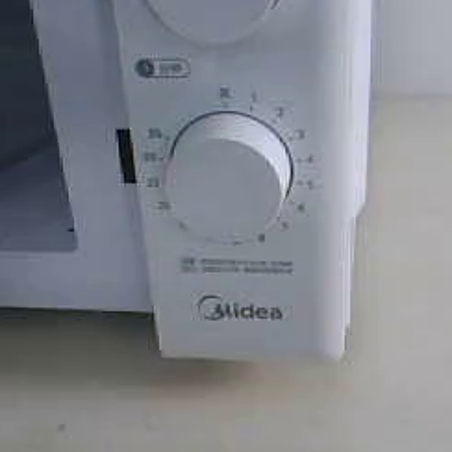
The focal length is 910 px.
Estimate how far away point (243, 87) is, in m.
0.32
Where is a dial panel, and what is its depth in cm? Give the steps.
Position in the image: (232, 180)
Edge pixels: (214, 241), (239, 116)
Size in pixels = √((239 - 214)² + (241 - 116)²) = 127 px
True size ≈ 4.8 cm
Distance = focal length · true size / size in pixels = 910 · 4.8 / 127 = 34.4 cm
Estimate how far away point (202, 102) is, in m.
0.32
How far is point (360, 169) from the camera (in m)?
0.37
